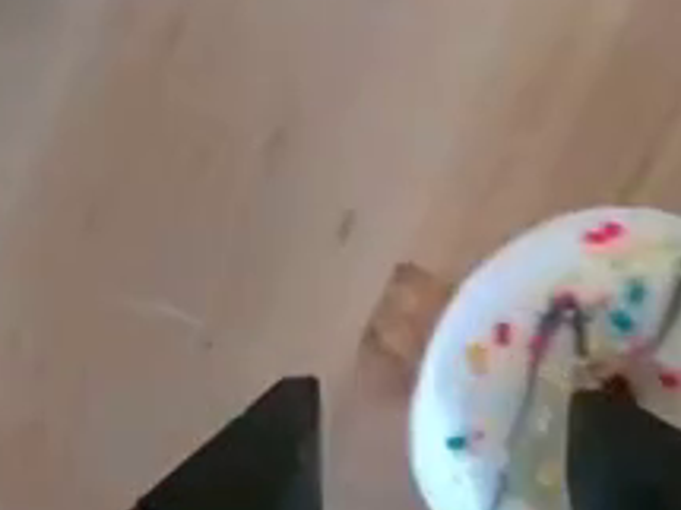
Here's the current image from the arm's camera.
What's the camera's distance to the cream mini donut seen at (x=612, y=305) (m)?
I'd say 0.106 m.

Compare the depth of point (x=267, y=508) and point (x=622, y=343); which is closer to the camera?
Point (x=267, y=508) is in front.

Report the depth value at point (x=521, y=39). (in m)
Its depth is about 0.120 m.

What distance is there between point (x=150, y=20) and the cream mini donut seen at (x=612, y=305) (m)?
Best guess: 0.058 m.

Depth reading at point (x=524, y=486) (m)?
That's 0.106 m.

